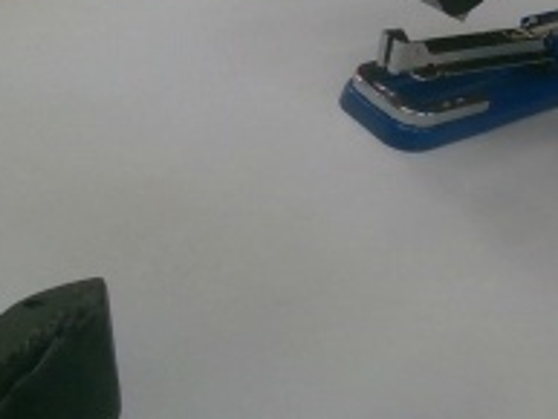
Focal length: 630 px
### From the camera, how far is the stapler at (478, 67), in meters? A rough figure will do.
0.29

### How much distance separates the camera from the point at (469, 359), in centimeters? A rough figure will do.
19

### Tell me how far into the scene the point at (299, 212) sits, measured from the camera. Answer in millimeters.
239

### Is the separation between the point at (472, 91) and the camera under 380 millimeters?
Yes

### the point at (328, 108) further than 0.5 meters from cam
No

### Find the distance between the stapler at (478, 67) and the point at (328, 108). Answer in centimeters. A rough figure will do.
7

